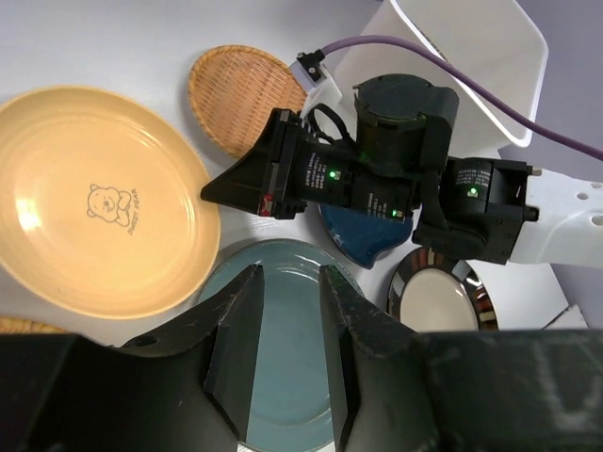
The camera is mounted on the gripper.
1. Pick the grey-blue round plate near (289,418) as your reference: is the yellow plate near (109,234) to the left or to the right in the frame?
Left
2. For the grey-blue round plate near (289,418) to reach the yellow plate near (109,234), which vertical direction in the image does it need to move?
Up
